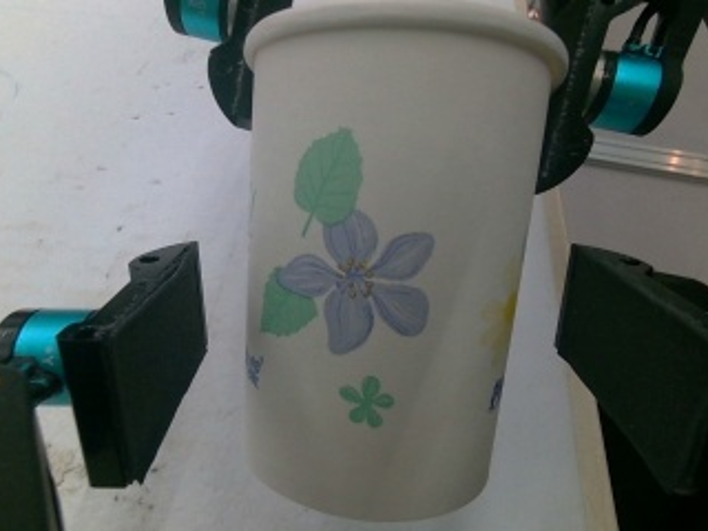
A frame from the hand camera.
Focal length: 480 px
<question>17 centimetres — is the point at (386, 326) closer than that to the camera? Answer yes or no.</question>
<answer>Yes</answer>
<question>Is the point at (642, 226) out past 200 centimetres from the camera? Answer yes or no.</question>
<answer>No</answer>
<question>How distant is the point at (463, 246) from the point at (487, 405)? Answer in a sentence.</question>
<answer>The direct distance between the point at (487, 405) and the point at (463, 246) works out to 3.3 centimetres.</answer>
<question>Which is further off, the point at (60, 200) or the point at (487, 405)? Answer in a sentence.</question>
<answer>Between the point at (60, 200) and the point at (487, 405), the greater distance from the camera belongs to the point at (60, 200).</answer>
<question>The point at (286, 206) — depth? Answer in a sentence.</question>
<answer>The range from the camera to the point at (286, 206) is 7.4 centimetres.</answer>
